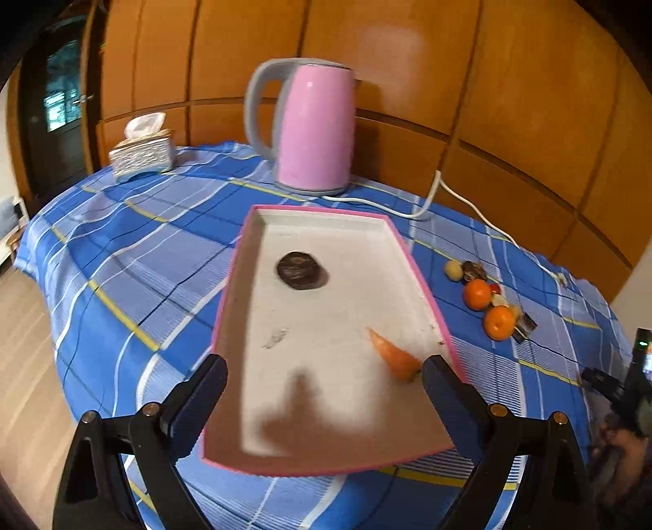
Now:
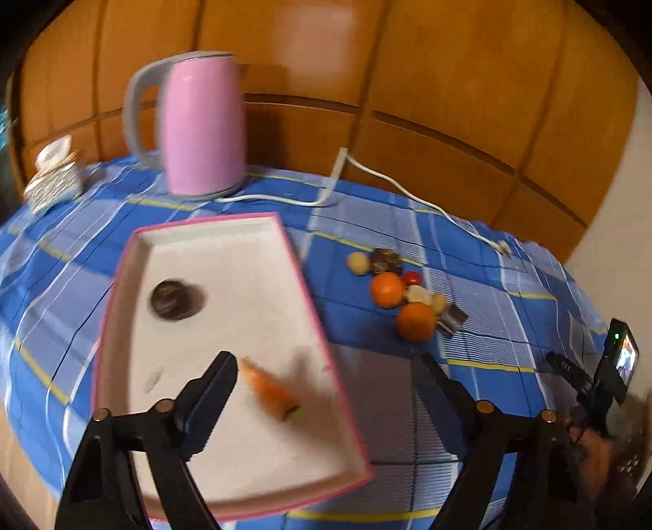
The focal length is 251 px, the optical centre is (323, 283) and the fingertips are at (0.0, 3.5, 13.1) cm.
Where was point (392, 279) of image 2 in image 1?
[483, 285]
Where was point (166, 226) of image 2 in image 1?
[284, 208]
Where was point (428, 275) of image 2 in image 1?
[503, 291]
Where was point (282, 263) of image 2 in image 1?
[397, 258]
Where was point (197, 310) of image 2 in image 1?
[321, 283]
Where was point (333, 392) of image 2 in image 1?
[448, 362]
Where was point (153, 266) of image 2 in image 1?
[269, 241]
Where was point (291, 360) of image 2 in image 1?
[408, 335]
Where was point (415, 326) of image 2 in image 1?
[500, 325]
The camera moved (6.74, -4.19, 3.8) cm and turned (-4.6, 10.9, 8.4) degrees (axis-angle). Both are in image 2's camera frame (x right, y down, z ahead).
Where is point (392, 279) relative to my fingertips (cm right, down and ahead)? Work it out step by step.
Match in image 1: (483, 285)
Lens distortion: too large to triangulate
Depth by eye ≈ 25.4 cm
Right of the camera ≈ 7.1 cm
Down from the camera ≈ -0.5 cm
From the fingertips = (right, down, depth) − fingertips = (7.1, -0.5, 25.4) − (0.0, 3.5, 13.1) = (7.1, -4.0, 12.3) cm
Between the fingers? no
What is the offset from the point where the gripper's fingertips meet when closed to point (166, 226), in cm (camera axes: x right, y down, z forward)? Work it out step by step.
Match in image 1: (284, 208)
Lens distortion: too large to triangulate
Depth by eye ≈ 25.9 cm
Right of the camera ≈ -19.3 cm
Down from the camera ≈ -7.1 cm
From the fingertips = (right, down, depth) − fingertips = (-19.3, -7.1, 25.9) − (0.0, 3.5, 13.1) = (-19.3, -10.6, 12.8) cm
Between the fingers? no
